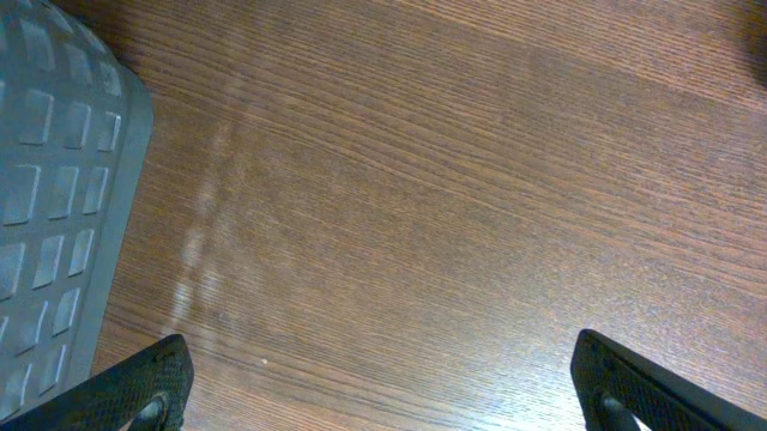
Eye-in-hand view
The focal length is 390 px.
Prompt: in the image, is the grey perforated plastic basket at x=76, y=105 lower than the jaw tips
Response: No

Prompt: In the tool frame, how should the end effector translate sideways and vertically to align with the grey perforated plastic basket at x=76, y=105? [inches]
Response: Left 5.8 inches, then up 1.5 inches

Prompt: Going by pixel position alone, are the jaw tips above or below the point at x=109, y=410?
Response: Above

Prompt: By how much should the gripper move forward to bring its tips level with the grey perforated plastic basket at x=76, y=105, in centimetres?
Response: 11.7 centimetres

